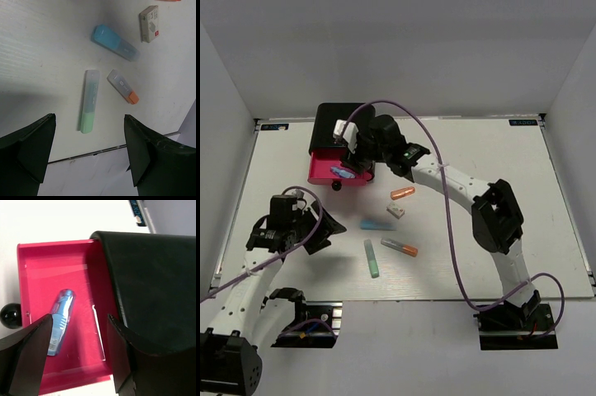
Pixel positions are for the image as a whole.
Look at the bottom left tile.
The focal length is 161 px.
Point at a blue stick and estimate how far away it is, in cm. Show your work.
Position in the image: (60, 323)
Edge pixels: (51, 355), (66, 289)
Span in pixels = √((66 - 51)² + (355 - 289)²) = 68 px
Actual span ≈ 8.6 cm
Depth = focal length × actual span / span in pixels = 161 × 8.6 / 68 = 20.4 cm
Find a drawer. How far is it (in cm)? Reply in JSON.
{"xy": [65, 261], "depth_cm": 23.0}
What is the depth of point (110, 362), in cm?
19.5
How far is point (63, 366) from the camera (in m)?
0.192
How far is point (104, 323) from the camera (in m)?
0.205
